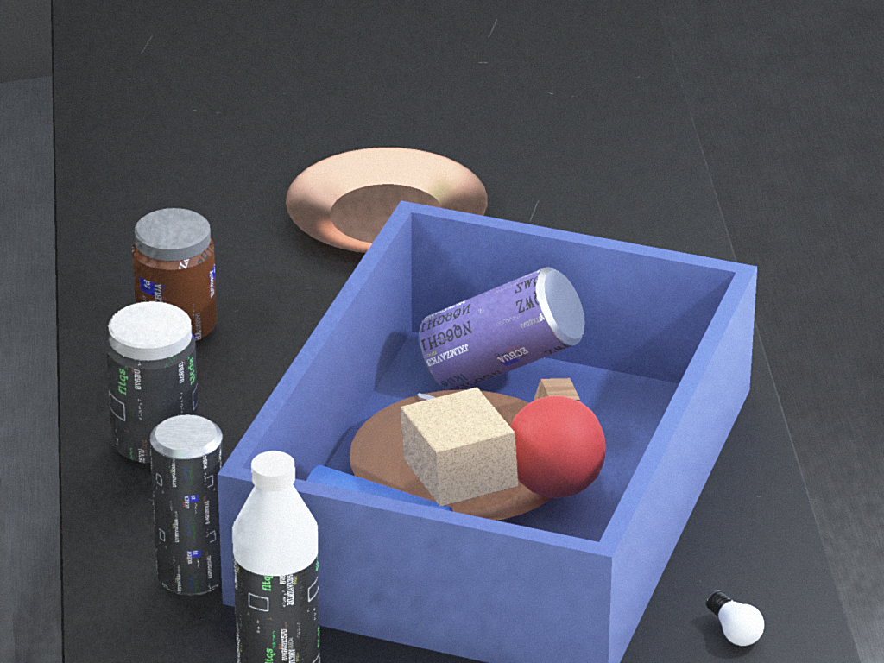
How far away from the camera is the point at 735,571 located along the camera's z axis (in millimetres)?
2703

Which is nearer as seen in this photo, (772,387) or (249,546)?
(249,546)

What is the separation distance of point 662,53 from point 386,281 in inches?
23.40

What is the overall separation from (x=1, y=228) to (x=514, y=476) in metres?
2.269

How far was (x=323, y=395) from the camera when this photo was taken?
9.074 feet

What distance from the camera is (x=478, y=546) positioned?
8.387ft

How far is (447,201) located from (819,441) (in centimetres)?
140.6

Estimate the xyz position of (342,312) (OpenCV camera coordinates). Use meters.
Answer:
(-0.078, -0.014, 2.778)

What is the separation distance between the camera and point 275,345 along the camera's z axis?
2954mm

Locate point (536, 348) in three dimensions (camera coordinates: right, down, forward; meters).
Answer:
(0.075, 0.013, 2.827)

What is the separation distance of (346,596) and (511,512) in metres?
0.172

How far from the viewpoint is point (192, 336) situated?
9.163 feet

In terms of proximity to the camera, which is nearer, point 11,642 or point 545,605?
point 545,605

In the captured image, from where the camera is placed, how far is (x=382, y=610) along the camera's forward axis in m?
2.620

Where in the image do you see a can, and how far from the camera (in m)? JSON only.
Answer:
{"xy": [186, 503], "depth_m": 2.624}

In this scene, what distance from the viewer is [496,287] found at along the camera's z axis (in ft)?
9.558

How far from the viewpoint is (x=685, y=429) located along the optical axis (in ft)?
8.810

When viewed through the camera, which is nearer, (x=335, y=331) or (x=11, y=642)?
(x=335, y=331)
